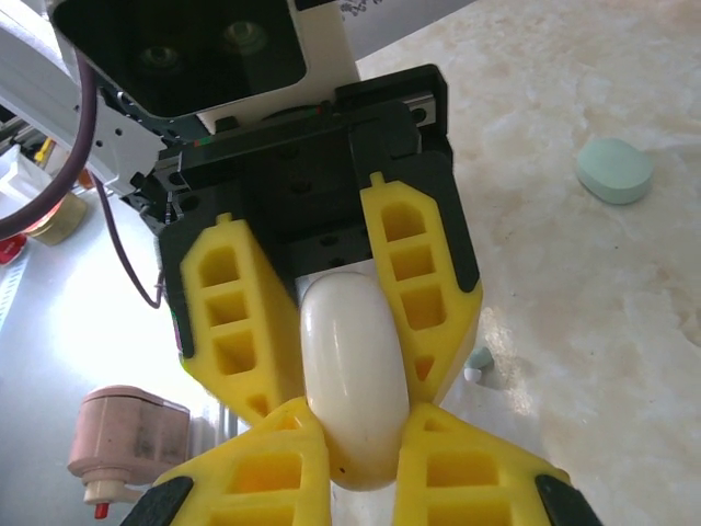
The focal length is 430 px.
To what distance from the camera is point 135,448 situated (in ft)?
1.094

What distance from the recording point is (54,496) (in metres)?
0.424

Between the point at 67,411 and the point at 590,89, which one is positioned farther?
the point at 67,411

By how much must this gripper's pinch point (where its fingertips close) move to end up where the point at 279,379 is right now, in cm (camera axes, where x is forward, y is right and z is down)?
(1.3, -1.8, -0.8)

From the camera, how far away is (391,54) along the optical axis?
0.594m

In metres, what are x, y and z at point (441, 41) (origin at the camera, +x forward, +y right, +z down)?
(0.562, 0.120, -0.298)

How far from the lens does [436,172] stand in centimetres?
11.4

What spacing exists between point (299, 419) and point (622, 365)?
0.279 metres

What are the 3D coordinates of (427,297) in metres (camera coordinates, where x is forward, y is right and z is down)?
(0.108, 0.019, 0.007)

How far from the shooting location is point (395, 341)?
3.54 inches

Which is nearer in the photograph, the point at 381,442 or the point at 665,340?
the point at 381,442

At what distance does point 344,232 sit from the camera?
15.6 centimetres

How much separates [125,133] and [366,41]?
0.427 m

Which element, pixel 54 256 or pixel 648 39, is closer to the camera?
pixel 648 39

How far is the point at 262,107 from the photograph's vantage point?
0.134m

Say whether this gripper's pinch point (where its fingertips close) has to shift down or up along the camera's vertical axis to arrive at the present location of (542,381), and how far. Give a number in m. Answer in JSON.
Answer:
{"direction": "down", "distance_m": 0.045}

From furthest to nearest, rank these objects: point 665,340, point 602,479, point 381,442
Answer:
point 665,340
point 602,479
point 381,442

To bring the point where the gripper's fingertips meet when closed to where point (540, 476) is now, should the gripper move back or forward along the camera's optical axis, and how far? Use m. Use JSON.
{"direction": "back", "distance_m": 0.030}

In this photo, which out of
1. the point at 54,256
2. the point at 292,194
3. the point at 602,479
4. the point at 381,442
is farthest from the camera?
the point at 54,256

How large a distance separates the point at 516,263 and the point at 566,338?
7.4cm

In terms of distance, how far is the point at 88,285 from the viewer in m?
0.601

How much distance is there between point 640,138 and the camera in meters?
0.368

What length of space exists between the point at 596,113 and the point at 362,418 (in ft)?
1.411

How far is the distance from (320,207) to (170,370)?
0.371m

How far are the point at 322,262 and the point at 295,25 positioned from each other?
0.090 meters

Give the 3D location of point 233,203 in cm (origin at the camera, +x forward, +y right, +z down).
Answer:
(12.1, -3.3, -1.8)

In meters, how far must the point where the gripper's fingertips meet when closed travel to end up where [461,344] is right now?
0.032
